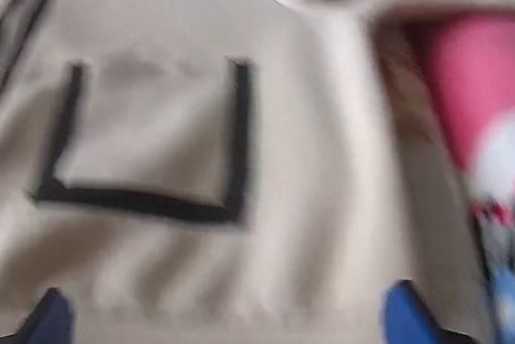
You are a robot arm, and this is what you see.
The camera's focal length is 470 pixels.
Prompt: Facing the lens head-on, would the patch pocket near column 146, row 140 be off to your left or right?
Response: right

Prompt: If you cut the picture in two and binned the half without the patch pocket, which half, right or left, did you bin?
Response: right

